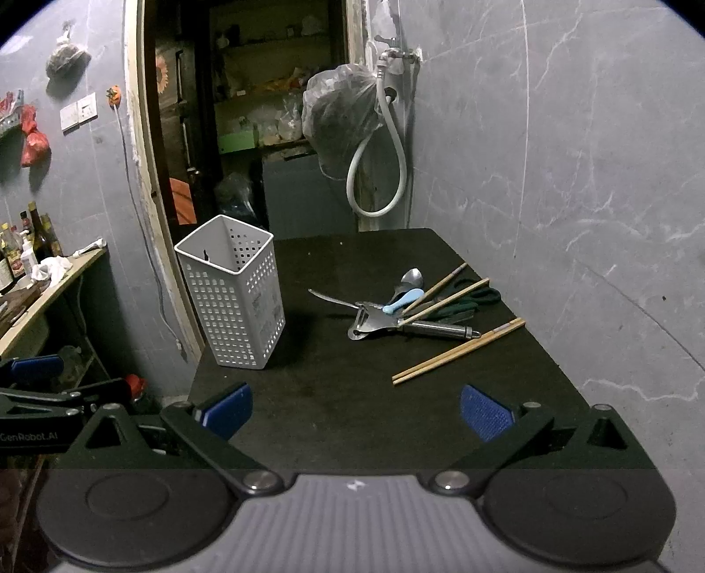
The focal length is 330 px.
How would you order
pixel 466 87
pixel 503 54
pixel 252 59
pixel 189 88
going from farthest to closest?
pixel 252 59 > pixel 189 88 > pixel 466 87 > pixel 503 54

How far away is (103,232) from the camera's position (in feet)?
2.900

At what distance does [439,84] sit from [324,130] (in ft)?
1.018

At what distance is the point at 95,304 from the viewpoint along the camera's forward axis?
3.307 ft

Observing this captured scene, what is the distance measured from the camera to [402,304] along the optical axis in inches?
19.52

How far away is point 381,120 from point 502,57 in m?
0.458

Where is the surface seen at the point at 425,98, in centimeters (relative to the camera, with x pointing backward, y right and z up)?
(-68.0, 17.1, 51.7)

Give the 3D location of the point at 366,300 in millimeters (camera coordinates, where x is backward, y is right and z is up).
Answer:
(-538, 16, 12)

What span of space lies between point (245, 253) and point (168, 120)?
1581 mm

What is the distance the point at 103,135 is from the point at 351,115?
82.4 cm

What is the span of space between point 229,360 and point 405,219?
780mm

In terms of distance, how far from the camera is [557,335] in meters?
0.376

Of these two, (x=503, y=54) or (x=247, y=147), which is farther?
(x=247, y=147)

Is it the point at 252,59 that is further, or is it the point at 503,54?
the point at 252,59

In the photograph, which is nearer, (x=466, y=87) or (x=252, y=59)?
(x=466, y=87)

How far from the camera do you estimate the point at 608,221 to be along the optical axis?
25.9 cm

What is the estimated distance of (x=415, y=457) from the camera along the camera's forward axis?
0.956 feet

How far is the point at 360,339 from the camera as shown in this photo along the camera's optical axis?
0.451 metres

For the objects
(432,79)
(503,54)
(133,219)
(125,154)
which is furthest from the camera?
(133,219)

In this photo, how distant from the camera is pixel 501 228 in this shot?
1.603 feet

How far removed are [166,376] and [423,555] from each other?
4.930 feet

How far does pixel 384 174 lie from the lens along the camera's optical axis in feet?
3.102

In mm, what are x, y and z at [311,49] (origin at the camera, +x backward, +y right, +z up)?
(-1608, -290, 1664)
